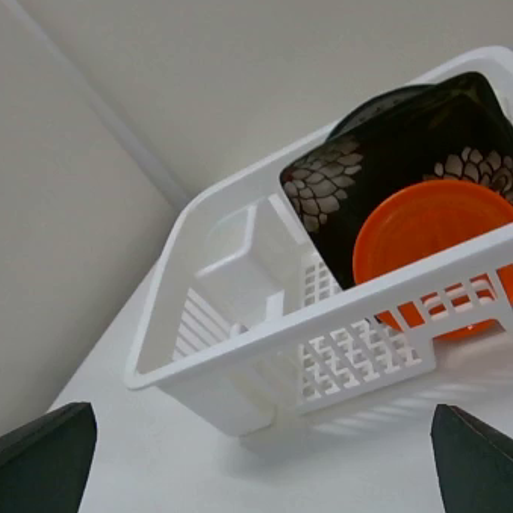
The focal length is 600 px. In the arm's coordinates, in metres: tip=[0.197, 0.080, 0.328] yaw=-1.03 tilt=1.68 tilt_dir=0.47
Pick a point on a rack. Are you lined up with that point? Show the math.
Rack: pixel (242, 336)
Going straight down, the gripper lands: below the picture
Offset right in the picture ≈ -0.136 m
Offset up in the picture ≈ 0.267 m
Picture right, in the arm's axes = (cos(yaw), sin(yaw)) = (cos(-1.03), sin(-1.03)) = (0.515, -0.857)
Picture up, in the arm's axes = (-sin(yaw), cos(yaw)) = (0.857, 0.515)
Move = offset right × picture right + offset up × picture up = -0.136 × (0.515, -0.857) + 0.267 × (0.857, 0.515) = (0.159, 0.254) m
Target = tip + move = (0.197, 0.080) + (0.159, 0.254) = (0.356, 0.334) m
Length of the move = √(0.159² + 0.254²) = 0.300 m
Lined up (within 0.02 m)? 0.300 ≥ 0.02, so no
